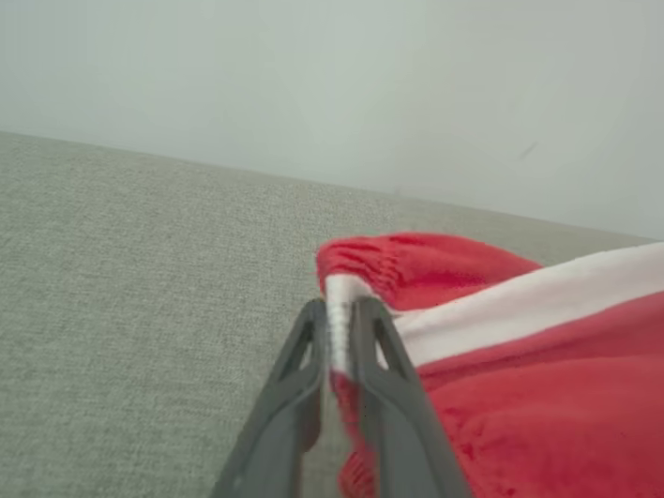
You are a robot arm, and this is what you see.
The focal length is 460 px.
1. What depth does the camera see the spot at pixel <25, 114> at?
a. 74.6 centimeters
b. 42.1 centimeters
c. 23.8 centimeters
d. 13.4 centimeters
b.
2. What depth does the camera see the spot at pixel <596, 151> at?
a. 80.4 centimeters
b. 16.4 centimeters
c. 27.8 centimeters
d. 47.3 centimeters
d.
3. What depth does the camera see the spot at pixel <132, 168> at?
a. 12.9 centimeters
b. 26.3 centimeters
b.
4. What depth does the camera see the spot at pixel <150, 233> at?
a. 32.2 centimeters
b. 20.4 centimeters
b.
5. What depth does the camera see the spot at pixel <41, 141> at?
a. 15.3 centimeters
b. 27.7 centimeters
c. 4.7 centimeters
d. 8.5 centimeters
b.
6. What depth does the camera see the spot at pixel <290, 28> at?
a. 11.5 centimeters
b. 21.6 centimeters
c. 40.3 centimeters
c.
